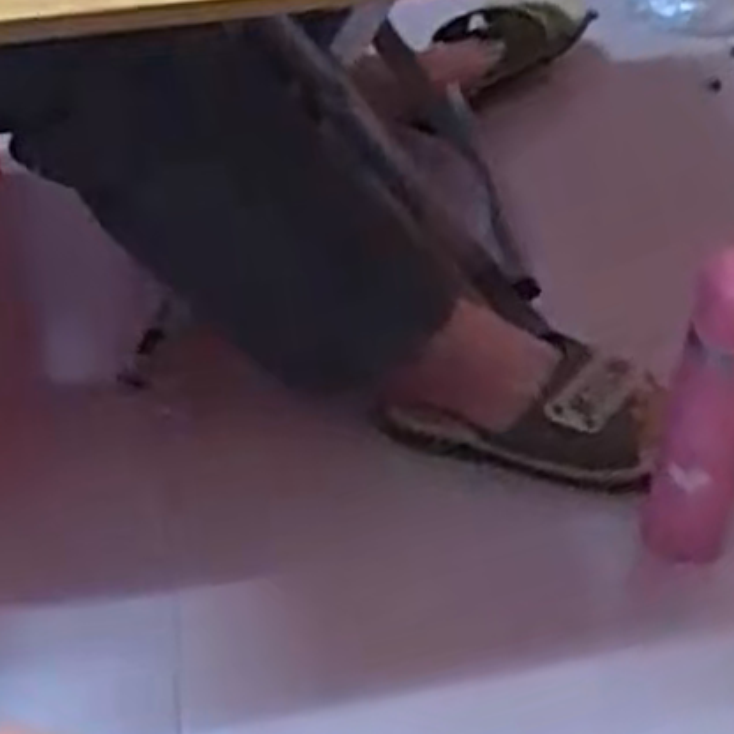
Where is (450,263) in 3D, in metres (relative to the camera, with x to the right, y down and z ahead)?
(0.072, -0.089, 1.134)

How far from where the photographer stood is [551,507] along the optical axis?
1.09 meters

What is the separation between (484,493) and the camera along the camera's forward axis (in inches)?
43.22

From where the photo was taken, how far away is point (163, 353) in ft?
3.67

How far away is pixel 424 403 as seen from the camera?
107.3cm

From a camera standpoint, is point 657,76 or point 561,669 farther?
point 657,76

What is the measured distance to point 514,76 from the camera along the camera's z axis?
1.43 metres

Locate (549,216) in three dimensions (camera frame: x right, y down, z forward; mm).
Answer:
(208, -172, 1491)

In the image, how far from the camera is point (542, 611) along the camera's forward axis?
1.10 meters

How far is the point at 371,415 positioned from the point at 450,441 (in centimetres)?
6.8

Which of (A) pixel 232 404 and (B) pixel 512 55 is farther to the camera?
(B) pixel 512 55

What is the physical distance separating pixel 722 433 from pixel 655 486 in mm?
93

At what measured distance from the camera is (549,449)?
1.07 meters

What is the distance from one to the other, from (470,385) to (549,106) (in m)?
0.53

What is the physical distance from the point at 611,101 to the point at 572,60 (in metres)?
0.06

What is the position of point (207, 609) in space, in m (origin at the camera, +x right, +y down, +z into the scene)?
(-0.118, 0.180, 1.030)

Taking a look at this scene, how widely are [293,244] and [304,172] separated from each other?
8.5cm

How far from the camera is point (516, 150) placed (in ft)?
4.84

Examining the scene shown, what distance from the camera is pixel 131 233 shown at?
1083mm

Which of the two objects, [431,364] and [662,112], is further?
[662,112]

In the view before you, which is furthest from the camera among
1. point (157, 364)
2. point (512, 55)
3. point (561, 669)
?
point (512, 55)

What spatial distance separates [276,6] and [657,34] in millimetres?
891

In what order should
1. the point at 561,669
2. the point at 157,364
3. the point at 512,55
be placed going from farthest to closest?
the point at 512,55 > the point at 157,364 > the point at 561,669
